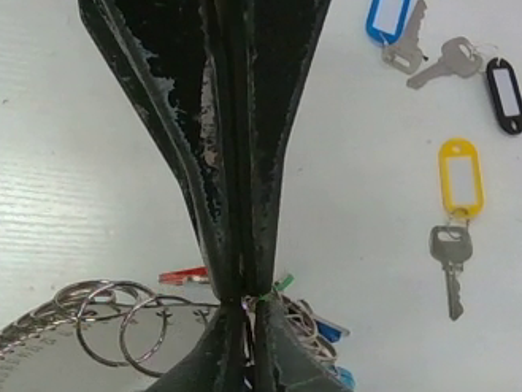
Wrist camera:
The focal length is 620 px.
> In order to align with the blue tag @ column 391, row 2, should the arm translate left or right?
Right
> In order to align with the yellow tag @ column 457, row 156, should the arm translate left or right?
Right
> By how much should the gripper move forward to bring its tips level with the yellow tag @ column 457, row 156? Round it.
18 cm
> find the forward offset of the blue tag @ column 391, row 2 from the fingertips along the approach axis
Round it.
27 cm
